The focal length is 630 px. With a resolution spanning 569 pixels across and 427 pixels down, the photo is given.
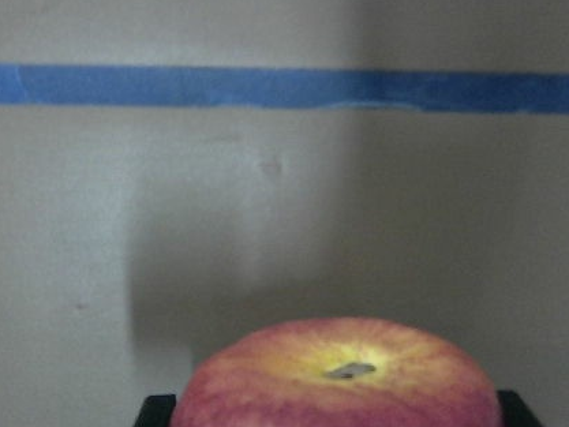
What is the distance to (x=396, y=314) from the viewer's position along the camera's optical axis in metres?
0.173

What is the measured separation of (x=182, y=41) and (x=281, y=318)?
77 millimetres

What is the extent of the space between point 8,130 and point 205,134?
0.165 feet

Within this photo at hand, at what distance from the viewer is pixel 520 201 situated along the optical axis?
0.166 m

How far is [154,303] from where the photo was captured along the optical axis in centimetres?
17.2

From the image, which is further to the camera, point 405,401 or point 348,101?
point 348,101

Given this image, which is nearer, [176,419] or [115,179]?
[176,419]

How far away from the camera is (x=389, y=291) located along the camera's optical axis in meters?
0.171

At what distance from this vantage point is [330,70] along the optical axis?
0.158 meters

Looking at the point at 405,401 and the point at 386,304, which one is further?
the point at 386,304

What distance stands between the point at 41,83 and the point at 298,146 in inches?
2.63

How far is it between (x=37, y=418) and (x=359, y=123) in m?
0.121

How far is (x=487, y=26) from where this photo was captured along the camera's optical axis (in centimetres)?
15.6

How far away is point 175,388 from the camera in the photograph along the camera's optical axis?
177 mm

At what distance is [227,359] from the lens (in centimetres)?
14.4

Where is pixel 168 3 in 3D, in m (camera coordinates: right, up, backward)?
(-0.029, 0.052, -0.154)

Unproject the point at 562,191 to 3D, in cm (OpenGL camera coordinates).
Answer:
(7.2, 0.6, -16.5)

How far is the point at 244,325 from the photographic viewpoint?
173 mm

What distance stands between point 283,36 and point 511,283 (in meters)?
0.089

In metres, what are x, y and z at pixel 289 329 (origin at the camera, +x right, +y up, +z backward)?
(0.001, -0.028, -0.155)
